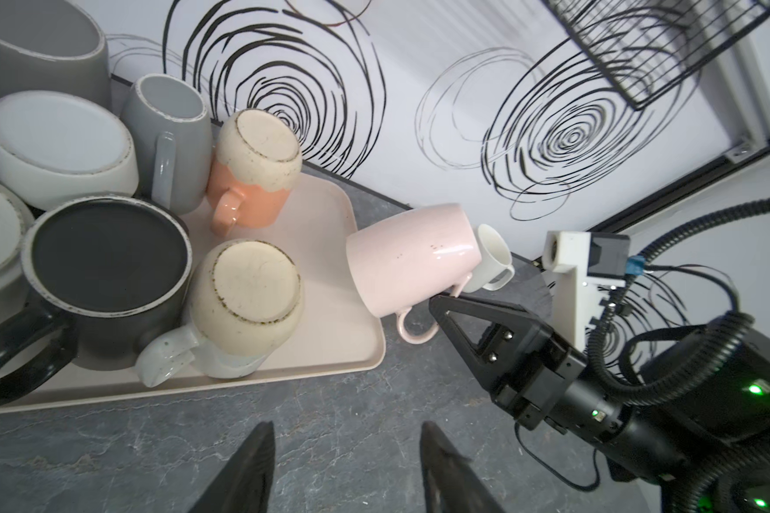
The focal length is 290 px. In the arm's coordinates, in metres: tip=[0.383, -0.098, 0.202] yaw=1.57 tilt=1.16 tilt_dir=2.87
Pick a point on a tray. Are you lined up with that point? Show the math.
Tray: at (335, 236)
Where the gripper would land if it went straight down: (215, 471)
Offset right in the image: about 0.100 m
Offset up in the image: about 0.265 m
Image right, in the arm's axes = (cos(yaw), sin(yaw)) = (cos(1.57), sin(1.57)) = (0.001, 1.000)
Image up, in the arm's axes = (-sin(yaw), cos(yaw)) = (-1.000, 0.001)
Move = offset right * image right + offset up * image up = 0.100 * (0.001, 1.000) + 0.265 * (-1.000, 0.001) = (-0.265, 0.100) m
New position = tip + move = (0.383, -0.098) + (-0.265, 0.100) = (0.118, 0.002) m
Distance to move = sqrt((-0.265)^2 + 0.100^2) = 0.283 m
Lined up (within 0.02 m)? 0.283 >= 0.02, so no
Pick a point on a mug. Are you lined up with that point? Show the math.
Mug: at (412, 263)
Where the gripper would land if it went straight down: (215, 471)
Offset right in the image: about 0.091 m
Offset up in the image: about 0.125 m
Image right, in the arm's axes = (cos(yaw), sin(yaw)) = (cos(1.57), sin(1.57)) = (0.001, 1.000)
Image up, in the arm's axes = (-sin(yaw), cos(yaw)) = (-1.000, 0.001)
Move = offset right * image right + offset up * image up = 0.091 * (0.001, 1.000) + 0.125 * (-1.000, 0.001) = (-0.125, 0.091) m
New position = tip + move = (0.383, -0.098) + (-0.125, 0.091) = (0.258, -0.007) m
Distance to move = sqrt((-0.125)^2 + 0.091^2) = 0.155 m
Lined up (within 0.02 m)? 0.155 >= 0.02, so no
